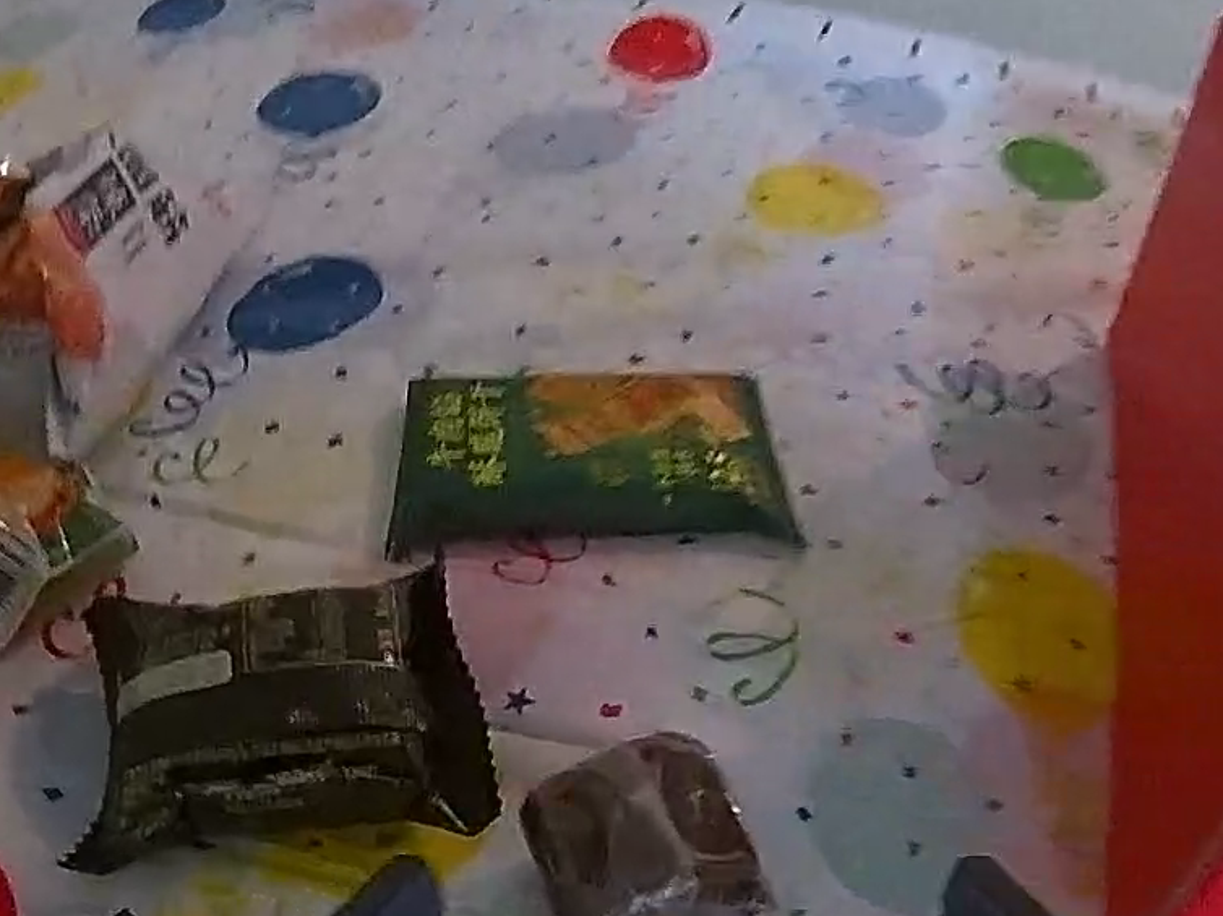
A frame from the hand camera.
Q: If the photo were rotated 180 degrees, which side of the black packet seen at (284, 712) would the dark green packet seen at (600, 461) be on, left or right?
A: left
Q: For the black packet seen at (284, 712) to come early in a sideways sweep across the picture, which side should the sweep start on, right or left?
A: left
